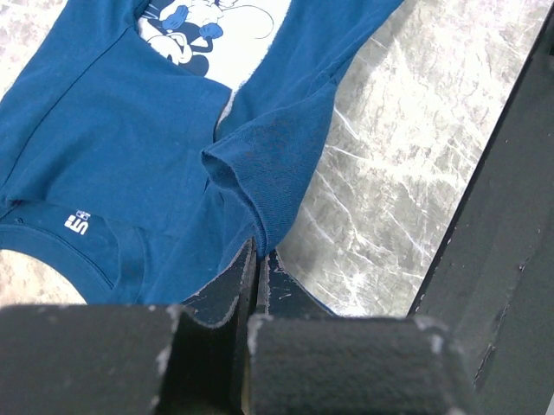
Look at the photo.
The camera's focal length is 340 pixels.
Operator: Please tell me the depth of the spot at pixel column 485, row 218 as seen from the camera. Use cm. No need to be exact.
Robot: 29
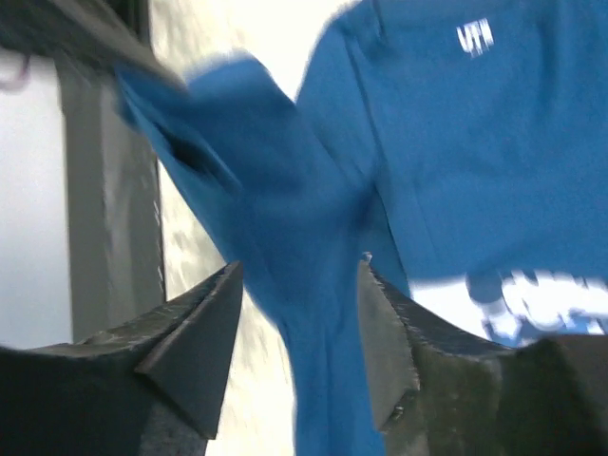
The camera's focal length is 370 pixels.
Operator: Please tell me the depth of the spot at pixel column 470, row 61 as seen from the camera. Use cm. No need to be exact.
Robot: 27
